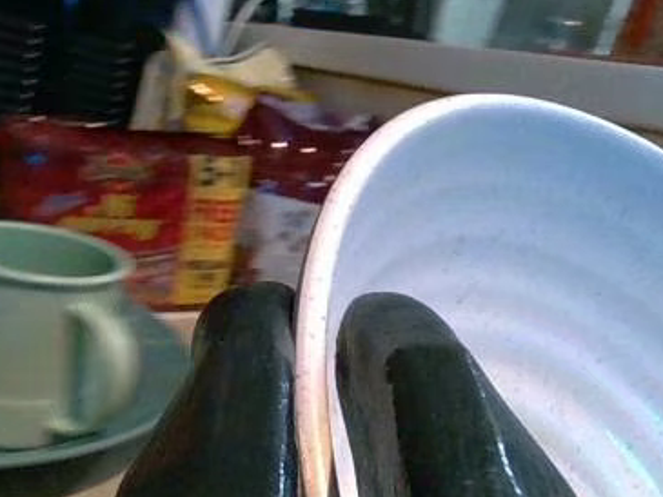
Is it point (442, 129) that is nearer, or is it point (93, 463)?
point (442, 129)

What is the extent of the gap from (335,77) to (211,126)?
6.98 inches

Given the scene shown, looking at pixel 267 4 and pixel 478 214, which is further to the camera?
pixel 267 4

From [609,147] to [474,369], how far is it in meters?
0.100

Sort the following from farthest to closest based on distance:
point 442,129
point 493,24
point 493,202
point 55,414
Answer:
point 493,24 → point 55,414 → point 493,202 → point 442,129

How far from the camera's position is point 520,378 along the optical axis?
178mm

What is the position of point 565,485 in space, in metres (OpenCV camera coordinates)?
(0.021, 0.021, 0.067)

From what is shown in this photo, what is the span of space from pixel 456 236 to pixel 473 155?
0.021 m

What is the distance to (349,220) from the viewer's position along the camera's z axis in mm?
102

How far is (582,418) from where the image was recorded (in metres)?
0.181

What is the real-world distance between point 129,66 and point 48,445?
46.7 centimetres

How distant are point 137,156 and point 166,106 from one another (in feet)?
0.595

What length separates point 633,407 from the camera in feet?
0.599

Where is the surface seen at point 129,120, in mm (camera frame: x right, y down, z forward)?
(-192, -122, 691)

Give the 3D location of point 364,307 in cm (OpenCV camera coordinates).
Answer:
(0.4, 0.7, 9.0)

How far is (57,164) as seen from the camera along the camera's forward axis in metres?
0.449

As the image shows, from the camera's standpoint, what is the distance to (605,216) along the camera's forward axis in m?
0.172

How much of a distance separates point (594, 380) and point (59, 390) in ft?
0.667

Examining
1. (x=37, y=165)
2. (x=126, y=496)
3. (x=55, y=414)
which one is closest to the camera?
(x=126, y=496)

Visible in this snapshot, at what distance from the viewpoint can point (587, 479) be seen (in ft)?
0.580

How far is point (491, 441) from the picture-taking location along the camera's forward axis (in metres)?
0.066

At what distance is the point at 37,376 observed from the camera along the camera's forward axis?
11.22 inches

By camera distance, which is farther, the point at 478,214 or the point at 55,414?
the point at 55,414
